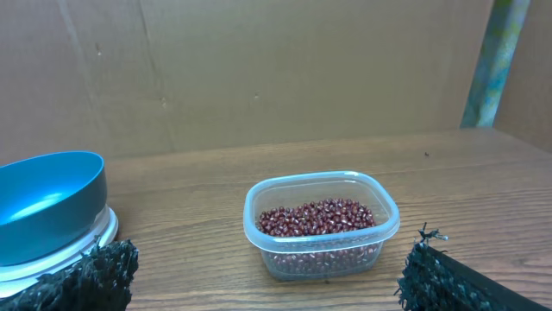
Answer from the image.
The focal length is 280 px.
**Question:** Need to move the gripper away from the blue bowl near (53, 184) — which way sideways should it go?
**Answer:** right

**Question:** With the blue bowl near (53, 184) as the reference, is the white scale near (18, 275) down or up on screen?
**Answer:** down

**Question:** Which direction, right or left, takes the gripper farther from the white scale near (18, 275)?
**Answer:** right

